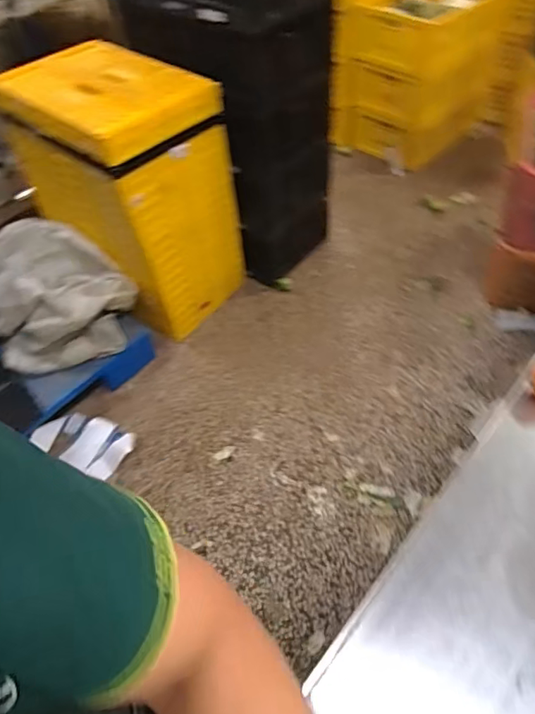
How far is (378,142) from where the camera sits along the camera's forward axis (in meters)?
2.480

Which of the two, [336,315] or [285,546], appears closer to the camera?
[285,546]

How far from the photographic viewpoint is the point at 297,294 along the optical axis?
198.4 cm

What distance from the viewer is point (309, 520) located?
1466 mm

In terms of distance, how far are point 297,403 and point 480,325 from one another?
72.4cm

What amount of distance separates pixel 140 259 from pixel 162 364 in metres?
0.371

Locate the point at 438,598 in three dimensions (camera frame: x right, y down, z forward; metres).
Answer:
(0.179, 0.253, 0.557)

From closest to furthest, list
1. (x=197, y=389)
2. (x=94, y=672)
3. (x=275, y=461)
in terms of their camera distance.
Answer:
1. (x=94, y=672)
2. (x=275, y=461)
3. (x=197, y=389)

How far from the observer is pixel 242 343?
6.077 feet

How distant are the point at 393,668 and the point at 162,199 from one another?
1297 mm

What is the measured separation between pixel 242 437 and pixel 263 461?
0.327 feet

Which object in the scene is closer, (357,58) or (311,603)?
(311,603)

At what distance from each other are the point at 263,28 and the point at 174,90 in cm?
29.2

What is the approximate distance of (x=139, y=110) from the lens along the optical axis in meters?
1.350

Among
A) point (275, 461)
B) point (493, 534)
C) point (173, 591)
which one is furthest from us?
point (275, 461)

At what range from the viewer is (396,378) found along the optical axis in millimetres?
1743

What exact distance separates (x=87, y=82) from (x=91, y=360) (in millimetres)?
811

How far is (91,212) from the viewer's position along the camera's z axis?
5.400 feet

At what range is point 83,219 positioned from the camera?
1682 mm

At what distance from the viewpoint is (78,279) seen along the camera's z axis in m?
1.654

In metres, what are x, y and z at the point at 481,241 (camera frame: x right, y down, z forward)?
(0.868, -0.468, 2.101)

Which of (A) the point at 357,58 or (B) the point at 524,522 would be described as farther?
(A) the point at 357,58

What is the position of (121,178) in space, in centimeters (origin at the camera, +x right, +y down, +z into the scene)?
(-38.3, -47.0, 137.1)
